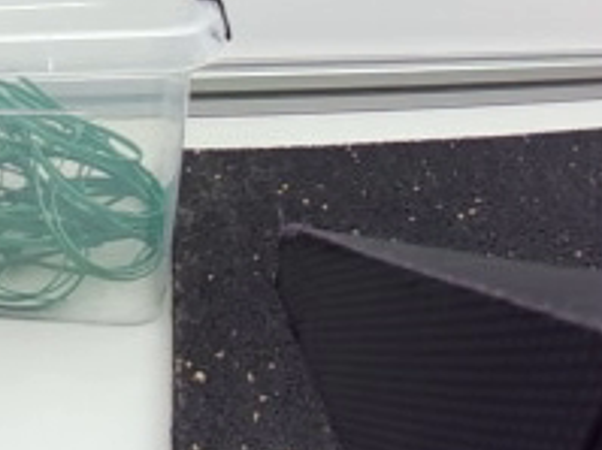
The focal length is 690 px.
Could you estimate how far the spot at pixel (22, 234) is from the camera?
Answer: It's roughly 317 mm from the lens.
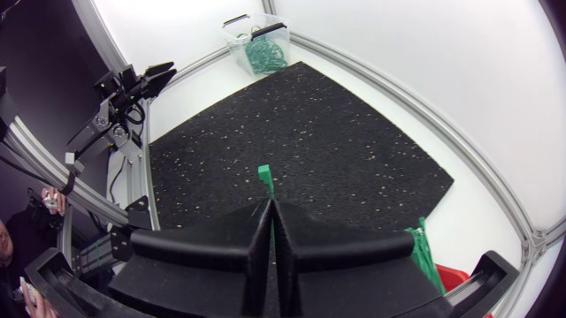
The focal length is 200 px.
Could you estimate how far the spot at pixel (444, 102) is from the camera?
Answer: It's roughly 359 mm from the lens.
